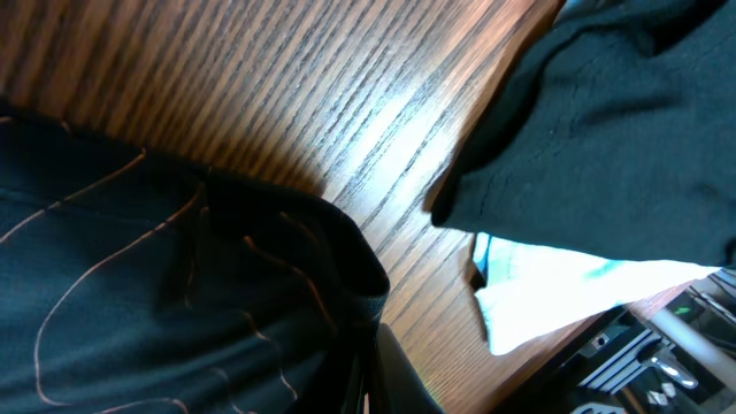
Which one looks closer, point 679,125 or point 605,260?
point 679,125

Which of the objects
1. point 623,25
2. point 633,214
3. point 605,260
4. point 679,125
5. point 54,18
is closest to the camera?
point 54,18

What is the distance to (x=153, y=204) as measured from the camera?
0.088m

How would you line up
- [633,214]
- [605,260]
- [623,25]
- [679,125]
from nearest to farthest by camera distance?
[623,25] < [679,125] < [633,214] < [605,260]

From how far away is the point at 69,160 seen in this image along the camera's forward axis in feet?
0.256

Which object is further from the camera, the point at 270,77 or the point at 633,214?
the point at 633,214

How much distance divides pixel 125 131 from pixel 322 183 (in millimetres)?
48

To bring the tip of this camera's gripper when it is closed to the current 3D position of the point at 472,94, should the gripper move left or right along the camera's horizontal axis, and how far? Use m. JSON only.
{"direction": "right", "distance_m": 0.030}

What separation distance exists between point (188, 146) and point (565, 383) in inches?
9.62

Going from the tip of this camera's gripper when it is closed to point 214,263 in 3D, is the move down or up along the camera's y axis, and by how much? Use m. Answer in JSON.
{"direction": "up", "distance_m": 0.019}

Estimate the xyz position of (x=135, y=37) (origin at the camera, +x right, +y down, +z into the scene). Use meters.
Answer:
(-0.045, -0.033, 0.072)

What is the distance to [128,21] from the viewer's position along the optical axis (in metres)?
0.070

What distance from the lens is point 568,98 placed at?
0.104m

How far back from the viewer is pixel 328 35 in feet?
0.274

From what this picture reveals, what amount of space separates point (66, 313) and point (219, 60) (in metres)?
0.074

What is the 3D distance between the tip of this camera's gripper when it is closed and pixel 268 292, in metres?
0.032

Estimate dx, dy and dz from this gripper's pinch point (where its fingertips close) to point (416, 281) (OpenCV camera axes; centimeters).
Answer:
(2.0, -0.6, 4.9)

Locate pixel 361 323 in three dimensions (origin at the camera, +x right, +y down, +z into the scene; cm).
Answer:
(-0.1, 2.9, 9.0)

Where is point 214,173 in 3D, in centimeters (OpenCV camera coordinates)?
(-3.6, -0.8, 9.0)

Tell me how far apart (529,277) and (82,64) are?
160 mm

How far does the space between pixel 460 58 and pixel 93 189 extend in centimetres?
9.4

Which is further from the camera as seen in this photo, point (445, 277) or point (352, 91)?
point (445, 277)

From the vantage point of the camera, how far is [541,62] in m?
0.100

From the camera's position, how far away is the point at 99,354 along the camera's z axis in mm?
101

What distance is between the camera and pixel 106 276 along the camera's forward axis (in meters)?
0.092

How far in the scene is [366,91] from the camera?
0.094 m
